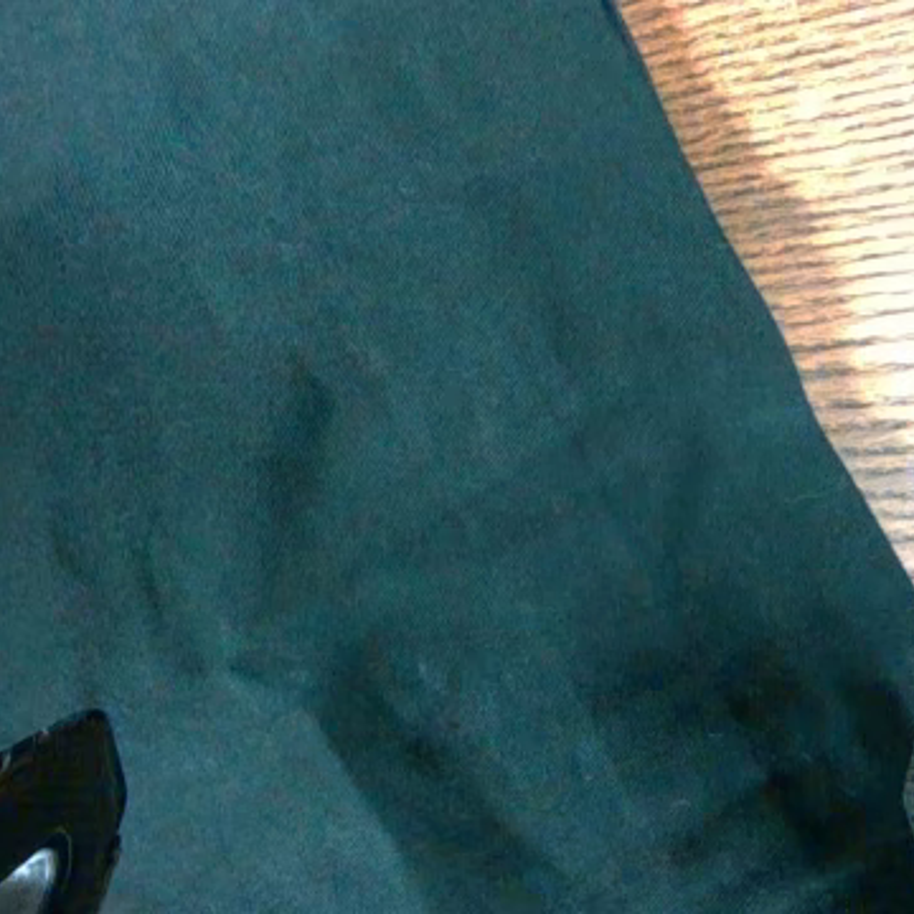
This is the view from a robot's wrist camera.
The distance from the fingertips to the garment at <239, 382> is 0.07 meters.
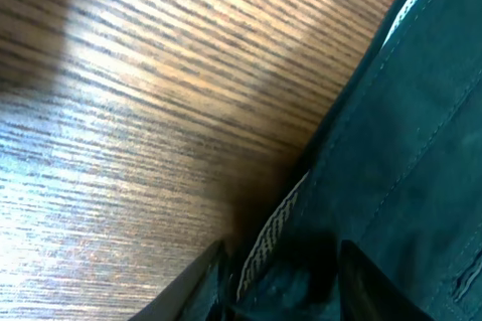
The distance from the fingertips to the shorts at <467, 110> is 0.09 meters.
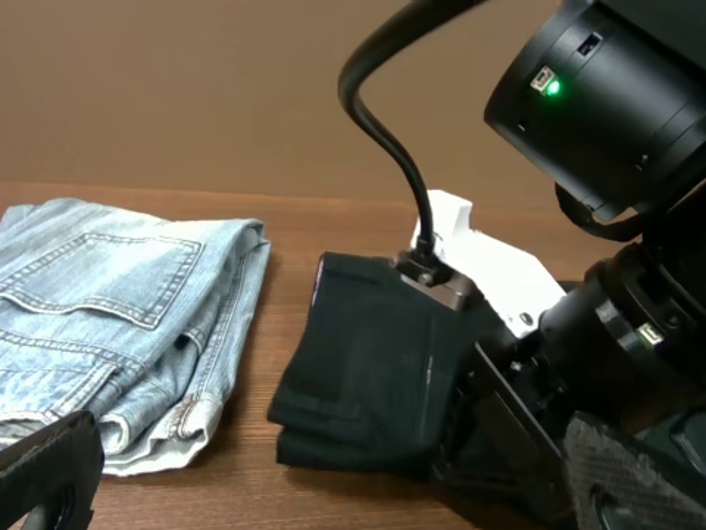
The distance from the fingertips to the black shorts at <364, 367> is 0.24 meters.
